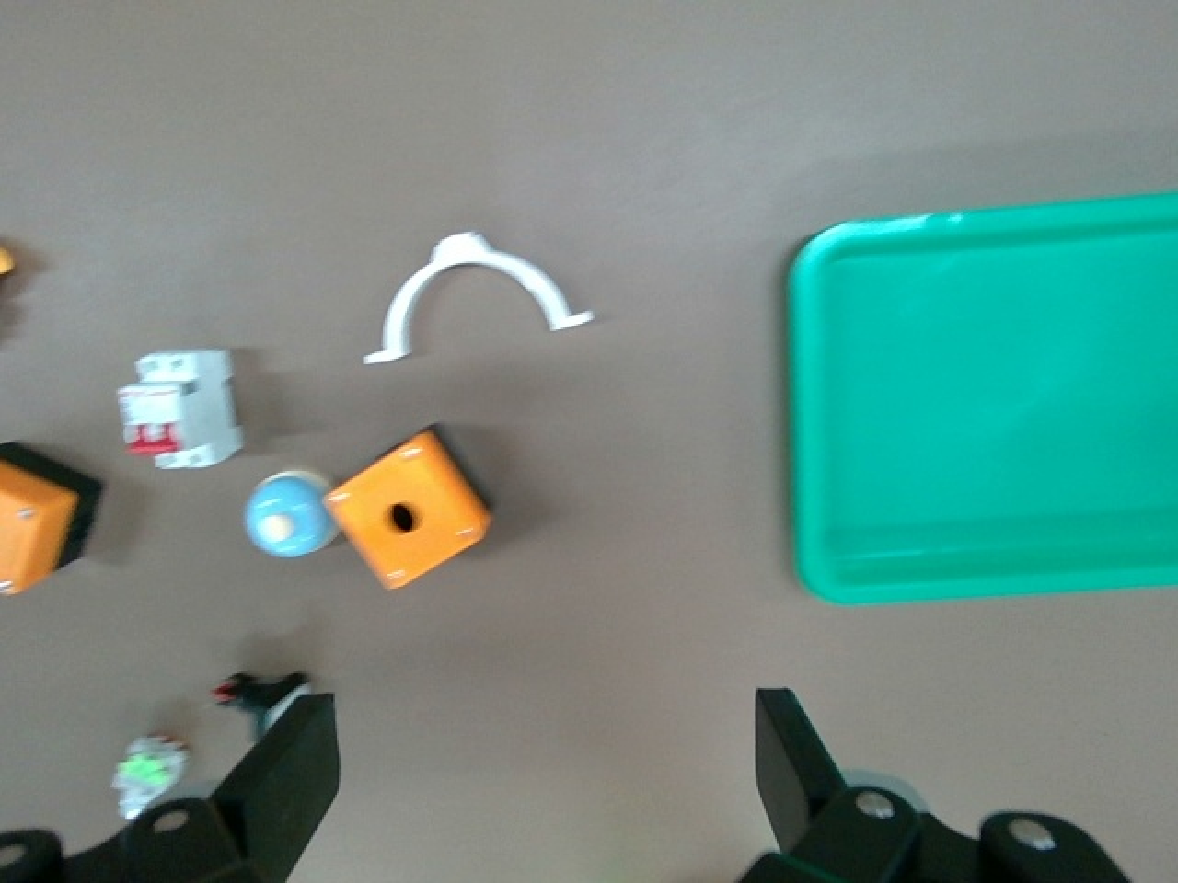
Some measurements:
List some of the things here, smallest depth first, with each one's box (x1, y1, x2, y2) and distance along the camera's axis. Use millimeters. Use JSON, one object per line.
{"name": "white circuit breaker", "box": [118, 350, 241, 469], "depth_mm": 454}
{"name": "orange box", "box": [326, 429, 491, 589], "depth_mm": 464}
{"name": "white plastic arch", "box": [364, 232, 595, 364], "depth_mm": 471}
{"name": "orange box", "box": [0, 442, 101, 594], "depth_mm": 489}
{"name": "blue round button", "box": [245, 471, 339, 557], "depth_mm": 491}
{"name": "green plastic tray", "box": [790, 195, 1178, 603], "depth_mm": 493}

